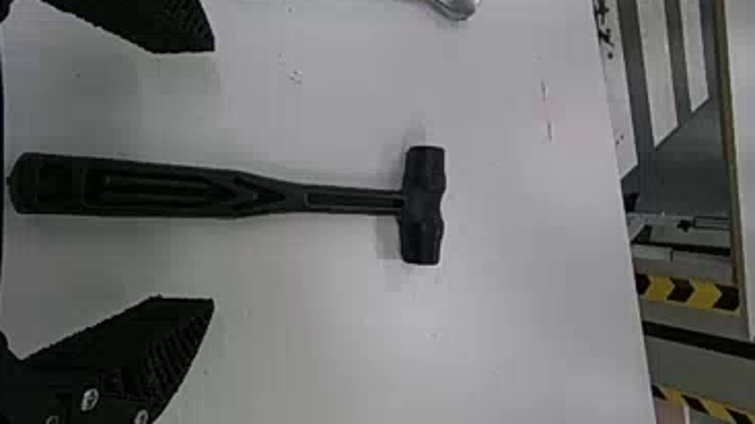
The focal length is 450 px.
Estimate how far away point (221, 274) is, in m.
0.200
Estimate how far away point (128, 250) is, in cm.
17.5
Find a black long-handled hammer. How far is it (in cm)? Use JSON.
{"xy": [60, 184], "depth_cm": 15.1}
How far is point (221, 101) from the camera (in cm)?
20.1
